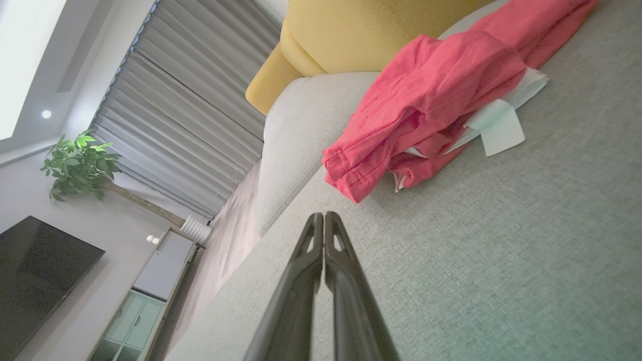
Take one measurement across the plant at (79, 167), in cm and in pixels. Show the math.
Physical size ≈ 77.7 cm
Edges: (60, 200), (96, 140)
Apparent size = √((96 − 60)² + (200 − 140)²) = 70 px
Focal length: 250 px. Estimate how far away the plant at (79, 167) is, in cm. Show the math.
Distance from the camera = focal length × physical size ÷ apparent size = 250 × 77.7 ÷ 70 = 277.5 cm
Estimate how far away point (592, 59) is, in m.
0.16
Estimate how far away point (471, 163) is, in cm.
18.5
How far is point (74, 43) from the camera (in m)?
2.45
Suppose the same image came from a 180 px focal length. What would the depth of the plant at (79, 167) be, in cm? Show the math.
Distance from the camera = focal length × physical size ÷ apparent size = 180 × 77.7 ÷ 70 = 199.8 cm
